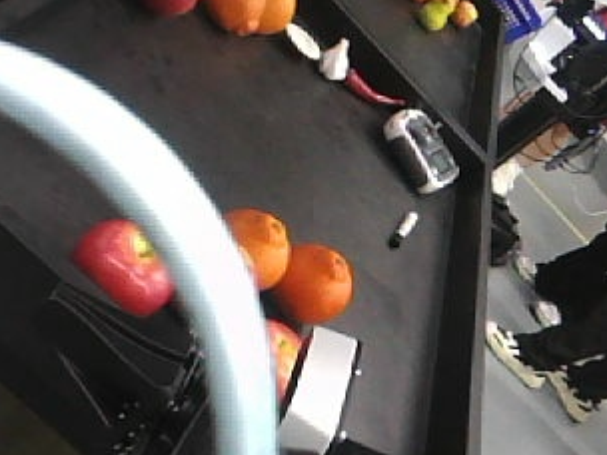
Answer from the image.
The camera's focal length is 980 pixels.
- Please determine how far apart the surface at (x=380, y=184) and the surface at (x=0, y=98) are. I need it in m. Digits only.
= 1.52
- Please determine how far apart the surface at (x=252, y=70) and the black counter at pixel (x=240, y=136) are. I need it in m. Digits only.
= 0.20
- Please determine how far apart the surface at (x=122, y=144) and the surface at (x=360, y=44) are. I need it in m. Digits only.
= 1.78
- Please determine how far apart the surface at (x=168, y=224) and the surface at (x=392, y=400) are. I need it in m. Digits only.
= 1.13
- Hey, which is nearer the camera, the black counter at pixel (x=240, y=136) or the surface at (x=0, y=98)?
= surface at (x=0, y=98)
